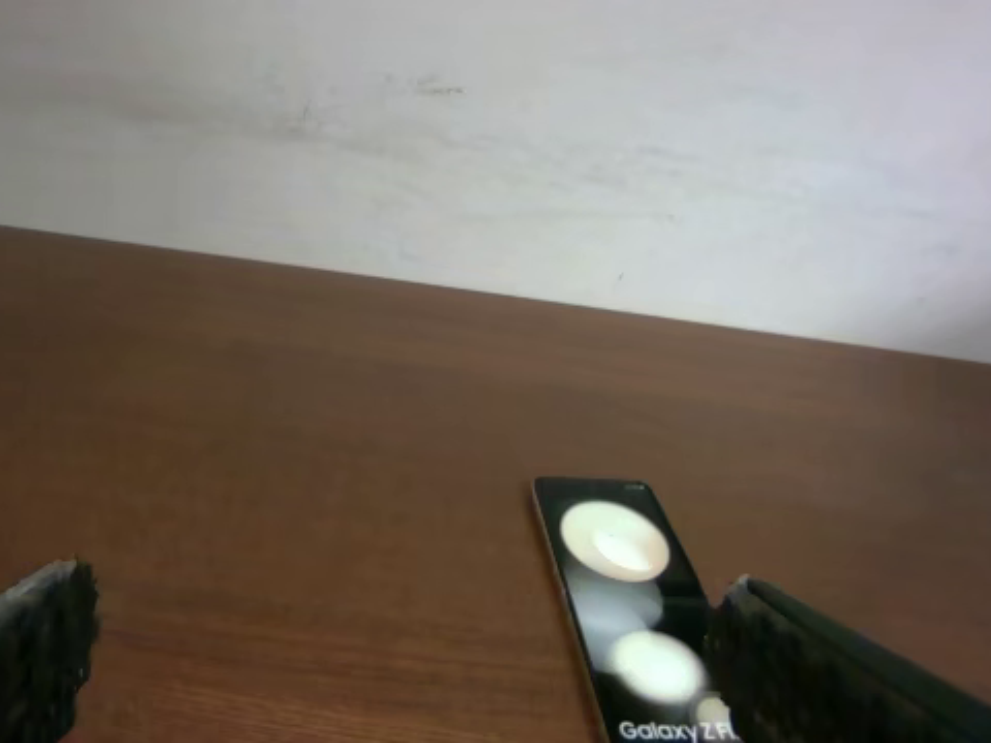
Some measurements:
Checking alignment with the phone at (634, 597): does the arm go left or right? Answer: right
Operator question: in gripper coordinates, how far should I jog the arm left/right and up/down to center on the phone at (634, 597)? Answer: right 10.3 centimeters, then down 16.3 centimeters
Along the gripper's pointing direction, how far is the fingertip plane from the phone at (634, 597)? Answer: 16.7 centimeters
